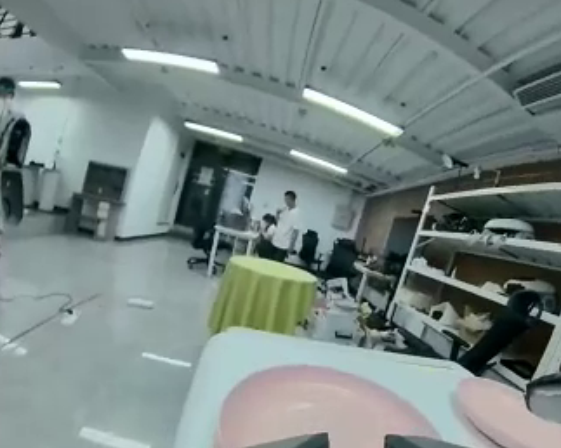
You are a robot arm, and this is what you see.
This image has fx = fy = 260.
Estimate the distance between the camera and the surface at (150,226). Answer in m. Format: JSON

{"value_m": 6.08}

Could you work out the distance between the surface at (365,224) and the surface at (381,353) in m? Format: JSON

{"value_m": 5.69}

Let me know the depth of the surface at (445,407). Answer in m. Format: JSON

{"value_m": 0.31}

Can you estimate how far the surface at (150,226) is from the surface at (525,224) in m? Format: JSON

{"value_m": 6.61}

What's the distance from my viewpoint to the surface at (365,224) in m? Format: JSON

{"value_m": 5.93}

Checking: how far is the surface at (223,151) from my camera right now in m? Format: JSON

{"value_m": 6.25}

